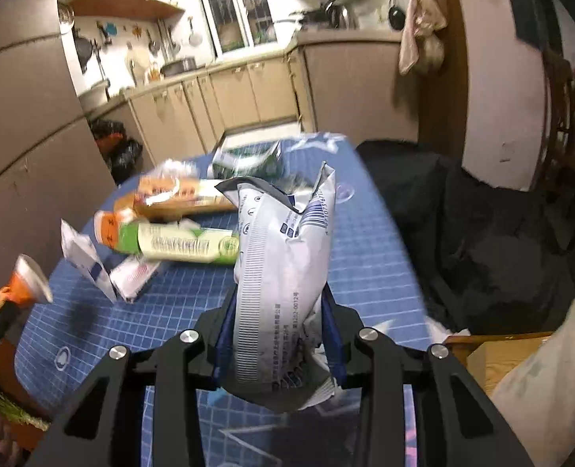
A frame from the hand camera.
Prompt: If I'm looking through this camera, how far away is the surface at (x=480, y=292)?
Response: 51.3 cm

Prompt: If I'm looking through this camera, how far away is the surface at (x=279, y=57)?
Response: 192.6 cm

Prompt: If I'm looking through this camera, how far away is the surface at (x=473, y=287)?
Response: 54.3 cm

Prompt: If I'm looking through this camera, how far away is the surface at (x=189, y=60)?
Response: 178.3 cm

